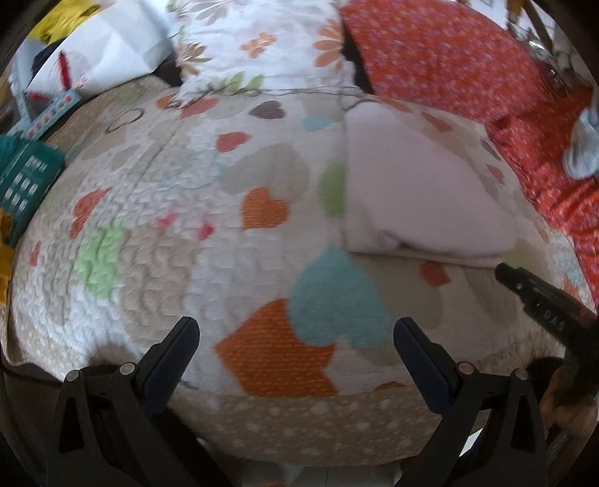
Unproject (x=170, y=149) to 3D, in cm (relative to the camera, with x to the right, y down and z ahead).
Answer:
(-20.9, -16.9, 31.5)

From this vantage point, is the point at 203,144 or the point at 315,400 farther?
the point at 203,144

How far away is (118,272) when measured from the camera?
0.187 meters

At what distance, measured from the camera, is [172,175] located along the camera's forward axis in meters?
0.279

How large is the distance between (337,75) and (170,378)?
59.7 cm

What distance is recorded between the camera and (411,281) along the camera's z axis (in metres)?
0.202

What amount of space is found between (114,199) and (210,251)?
0.187 m

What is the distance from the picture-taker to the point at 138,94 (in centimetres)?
45.4

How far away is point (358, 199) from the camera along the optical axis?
0.688 ft

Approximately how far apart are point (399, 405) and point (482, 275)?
0.590 ft

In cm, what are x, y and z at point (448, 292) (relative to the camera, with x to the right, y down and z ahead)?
(15.6, 4.3, 19.7)

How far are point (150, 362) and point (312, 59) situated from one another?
22.09 inches

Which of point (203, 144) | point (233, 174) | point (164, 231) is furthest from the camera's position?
point (203, 144)

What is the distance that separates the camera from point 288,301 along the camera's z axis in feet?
0.625

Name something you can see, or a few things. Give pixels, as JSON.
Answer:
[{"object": "teal box", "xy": [23, 176]}, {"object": "orange-red flowered cover", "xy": [449, 63]}, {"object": "floral pillow", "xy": [261, 48]}]

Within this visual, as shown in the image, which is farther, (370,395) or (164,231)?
(164,231)

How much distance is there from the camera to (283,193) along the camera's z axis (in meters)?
0.260

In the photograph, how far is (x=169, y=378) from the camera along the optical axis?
2.77 inches
